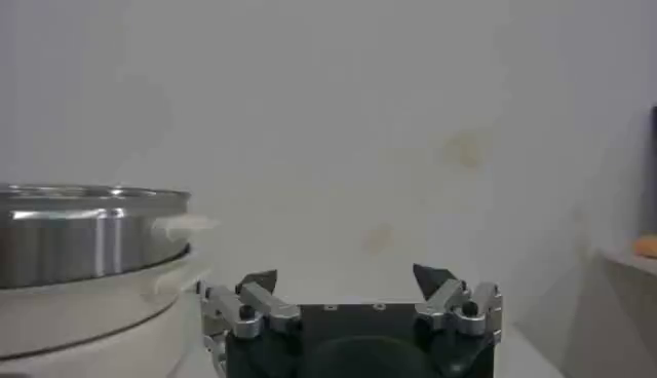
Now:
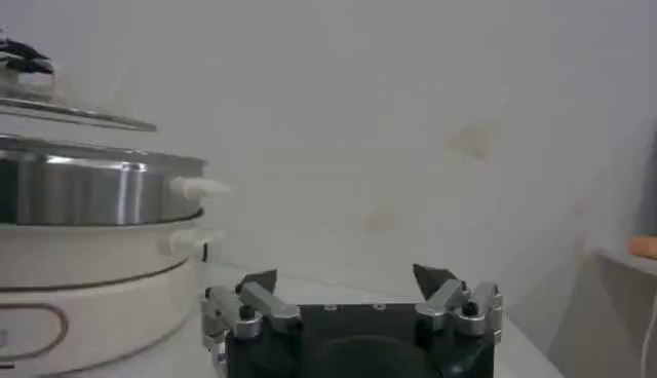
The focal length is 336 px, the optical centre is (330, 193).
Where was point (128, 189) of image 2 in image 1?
[106, 238]
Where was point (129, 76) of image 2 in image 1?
[110, 108]
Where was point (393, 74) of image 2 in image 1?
[379, 88]
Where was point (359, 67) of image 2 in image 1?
[344, 83]
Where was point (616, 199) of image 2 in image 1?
[615, 200]
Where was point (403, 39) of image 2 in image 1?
[386, 52]
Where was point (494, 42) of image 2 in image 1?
[478, 49]
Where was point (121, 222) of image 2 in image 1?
[100, 274]
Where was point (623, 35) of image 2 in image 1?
[607, 34]
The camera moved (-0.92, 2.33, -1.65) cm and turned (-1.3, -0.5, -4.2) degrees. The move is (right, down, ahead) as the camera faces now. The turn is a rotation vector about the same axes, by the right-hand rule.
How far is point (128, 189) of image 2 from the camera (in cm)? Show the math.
Same point in image 1: (106, 238)
Lens distortion: small
Without the rotation = (106, 238) rotated by (1.3, 0.5, 4.2) degrees = (108, 214)
Disparity in y = 214 − 189 = 25 px
Pixels from centre = 214 − 193 = 21 px
Depth = (focal length × move down − pixels from centre × move ahead) / disparity = (336 × 2.33 − 21 × (-1.65)) / 25 = (782.88 − (-34.65)) / 25 = 817.53 / 25 = 32.7 cm
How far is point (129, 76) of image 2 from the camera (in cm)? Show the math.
Same point in image 1: (110, 108)
Lens distortion: small
Without the rotation = (110, 108) rotated by (1.3, 0.5, 4.2) degrees = (120, 85)
Disparity in x = 120 − 129 = -9 px, too small to triangulate
Depth ≈ 71.3 cm
